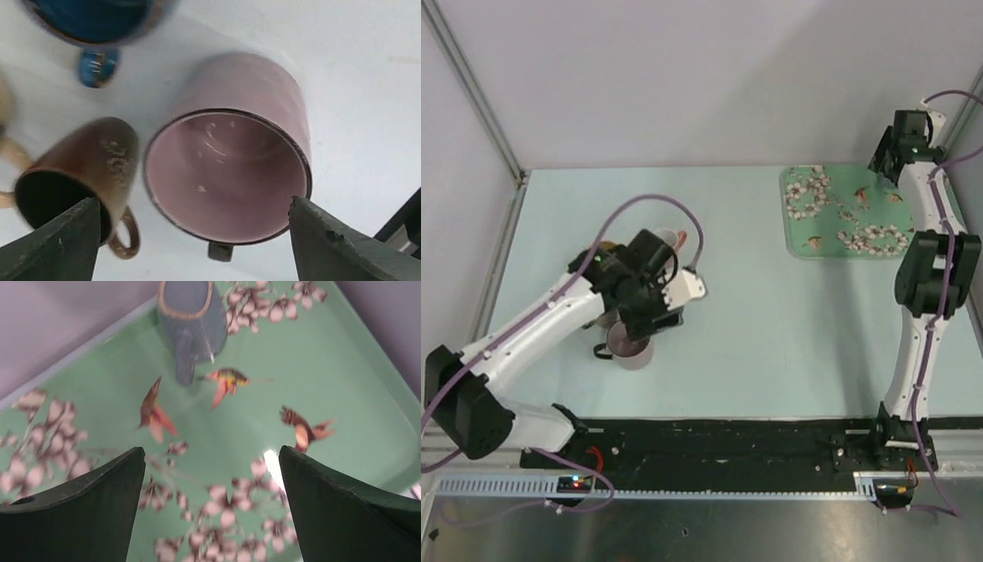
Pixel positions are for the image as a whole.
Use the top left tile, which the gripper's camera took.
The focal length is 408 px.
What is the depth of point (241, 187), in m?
0.26
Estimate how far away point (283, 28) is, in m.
0.24
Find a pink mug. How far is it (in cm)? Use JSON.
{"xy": [228, 159], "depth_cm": 28.2}
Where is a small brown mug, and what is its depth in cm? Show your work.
Position in the image: (77, 179)
Endpoints: (15, 189), (131, 188)
Span in pixels = sqrt((131 - 15)**2 + (189 - 188)**2) = 116 px
Real span ~ 7.2 cm
Depth = focal length * real span / span in pixels = 408 * 7.2 / 116 = 25.3 cm
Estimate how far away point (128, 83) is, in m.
0.29
